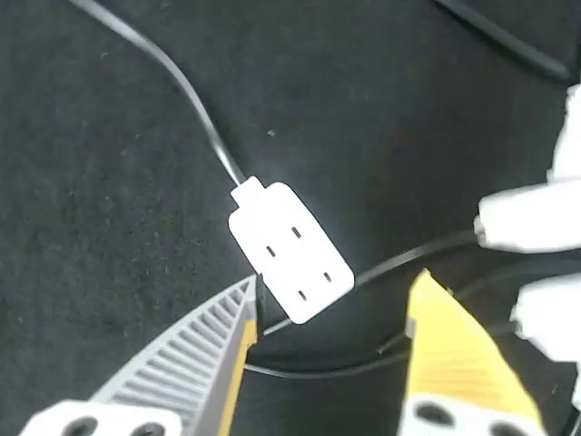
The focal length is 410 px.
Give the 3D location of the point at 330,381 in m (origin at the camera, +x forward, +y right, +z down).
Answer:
(0.189, 0.023, 0.077)

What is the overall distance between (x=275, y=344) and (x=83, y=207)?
0.098m

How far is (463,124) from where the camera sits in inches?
7.10

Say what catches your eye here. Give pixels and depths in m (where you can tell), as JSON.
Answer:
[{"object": "cord", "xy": [182, 80]}, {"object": "white socket", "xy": [289, 252], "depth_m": 0.165}]

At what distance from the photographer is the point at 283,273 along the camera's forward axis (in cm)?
16.5

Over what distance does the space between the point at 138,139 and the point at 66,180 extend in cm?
3.2

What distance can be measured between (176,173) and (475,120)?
13.0cm

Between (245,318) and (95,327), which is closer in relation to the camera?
(245,318)

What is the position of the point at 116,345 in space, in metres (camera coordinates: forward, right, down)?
(0.173, -0.069, 0.055)

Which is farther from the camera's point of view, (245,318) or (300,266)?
(300,266)

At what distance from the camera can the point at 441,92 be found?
0.581 ft

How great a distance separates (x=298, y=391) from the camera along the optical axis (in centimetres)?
18.7

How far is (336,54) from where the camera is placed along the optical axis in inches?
6.67

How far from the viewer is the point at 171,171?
0.166 m

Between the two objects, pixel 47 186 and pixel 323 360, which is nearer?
pixel 47 186

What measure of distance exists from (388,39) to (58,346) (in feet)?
0.608

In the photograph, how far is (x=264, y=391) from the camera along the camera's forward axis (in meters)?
0.185

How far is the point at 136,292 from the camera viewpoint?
17.1 centimetres
